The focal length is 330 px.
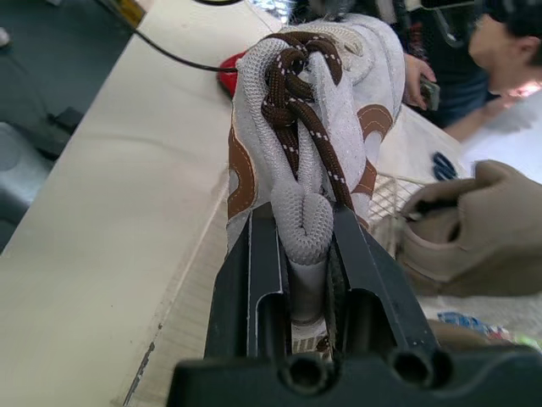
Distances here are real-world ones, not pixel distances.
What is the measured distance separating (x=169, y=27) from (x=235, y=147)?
0.49 metres

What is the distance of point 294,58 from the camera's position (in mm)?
92

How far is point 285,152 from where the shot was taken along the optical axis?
0.288 ft

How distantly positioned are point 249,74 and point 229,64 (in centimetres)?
42.9

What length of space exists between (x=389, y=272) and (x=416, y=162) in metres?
0.74

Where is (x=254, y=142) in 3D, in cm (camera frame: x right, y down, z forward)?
(-0.5, -1.7, 9.2)

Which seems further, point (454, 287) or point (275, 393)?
point (454, 287)

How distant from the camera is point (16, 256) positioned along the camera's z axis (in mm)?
292

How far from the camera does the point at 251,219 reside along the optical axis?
0.08 m

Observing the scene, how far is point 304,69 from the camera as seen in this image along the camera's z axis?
0.09m

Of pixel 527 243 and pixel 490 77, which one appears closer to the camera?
pixel 527 243

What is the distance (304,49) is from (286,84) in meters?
0.01

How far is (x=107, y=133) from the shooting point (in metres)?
0.38

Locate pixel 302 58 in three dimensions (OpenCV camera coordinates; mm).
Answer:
(9, -41, 94)

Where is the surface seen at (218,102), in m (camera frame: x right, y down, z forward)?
(-0.077, -0.149, 0.482)

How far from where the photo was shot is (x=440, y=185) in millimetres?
253

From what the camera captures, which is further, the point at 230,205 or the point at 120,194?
the point at 120,194

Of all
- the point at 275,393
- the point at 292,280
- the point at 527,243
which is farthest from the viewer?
the point at 527,243

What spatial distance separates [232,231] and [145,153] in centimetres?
32.6

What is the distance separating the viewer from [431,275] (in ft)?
0.75

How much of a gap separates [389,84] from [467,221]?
10.3cm

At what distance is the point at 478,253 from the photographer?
196 mm

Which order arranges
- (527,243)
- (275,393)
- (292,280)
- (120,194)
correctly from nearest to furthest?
1. (275,393)
2. (292,280)
3. (527,243)
4. (120,194)
